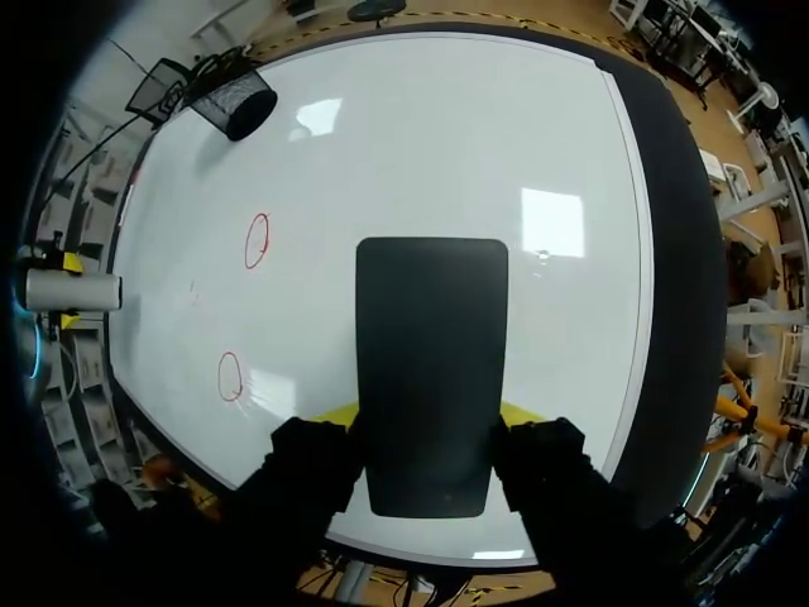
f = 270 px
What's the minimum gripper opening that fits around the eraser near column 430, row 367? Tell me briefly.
The eraser near column 430, row 367: about 4.7 centimeters.
